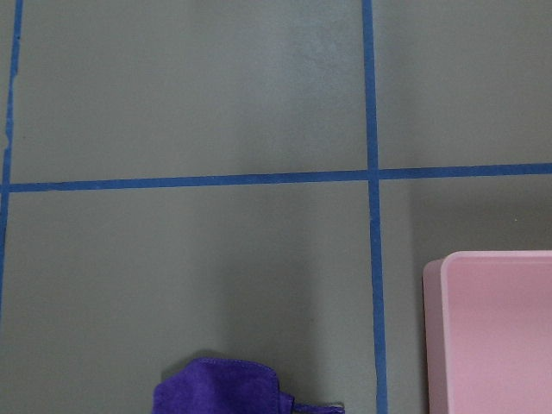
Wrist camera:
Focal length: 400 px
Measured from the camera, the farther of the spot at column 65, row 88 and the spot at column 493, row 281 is the spot at column 65, row 88.
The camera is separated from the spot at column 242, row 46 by 42.4 centimetres.
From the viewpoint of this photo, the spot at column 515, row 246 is 36.5 centimetres away.
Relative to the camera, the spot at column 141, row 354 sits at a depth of 40.6 centimetres.
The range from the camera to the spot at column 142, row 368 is 40.4 centimetres.
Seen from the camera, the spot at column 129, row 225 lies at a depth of 42.1 centimetres.
